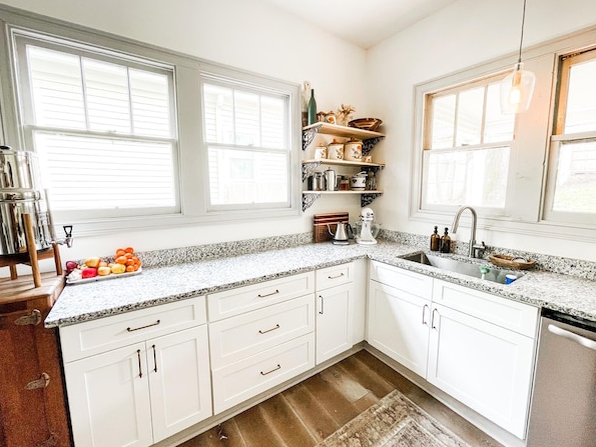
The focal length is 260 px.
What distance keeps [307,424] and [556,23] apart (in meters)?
2.81

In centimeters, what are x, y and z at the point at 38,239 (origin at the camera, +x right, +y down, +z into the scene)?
(-126, 8, 127)

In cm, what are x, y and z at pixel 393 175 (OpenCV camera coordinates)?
(93, -47, 251)

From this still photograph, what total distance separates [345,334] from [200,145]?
1.79 m

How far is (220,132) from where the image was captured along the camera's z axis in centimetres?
197

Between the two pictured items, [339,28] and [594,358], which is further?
[339,28]

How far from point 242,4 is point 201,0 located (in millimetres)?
305

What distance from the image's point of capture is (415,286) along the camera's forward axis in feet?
5.74

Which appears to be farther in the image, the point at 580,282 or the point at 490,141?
the point at 490,141

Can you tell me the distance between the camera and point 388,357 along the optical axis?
2068mm

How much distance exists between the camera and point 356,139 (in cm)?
263

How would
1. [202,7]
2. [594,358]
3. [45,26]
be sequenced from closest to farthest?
[594,358], [45,26], [202,7]

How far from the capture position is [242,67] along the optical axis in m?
1.94

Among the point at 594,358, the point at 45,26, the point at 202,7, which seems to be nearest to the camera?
the point at 594,358

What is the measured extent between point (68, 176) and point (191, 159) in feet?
2.26

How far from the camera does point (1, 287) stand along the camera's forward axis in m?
1.18

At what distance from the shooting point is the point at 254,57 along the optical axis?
199cm

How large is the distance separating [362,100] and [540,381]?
255 centimetres

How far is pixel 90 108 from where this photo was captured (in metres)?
1.54

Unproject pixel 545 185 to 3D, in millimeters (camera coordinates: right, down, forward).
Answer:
(1591, -245, 1653)

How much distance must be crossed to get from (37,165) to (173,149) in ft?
2.29

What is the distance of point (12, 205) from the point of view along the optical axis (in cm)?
116

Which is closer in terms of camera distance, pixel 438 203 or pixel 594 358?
pixel 594 358
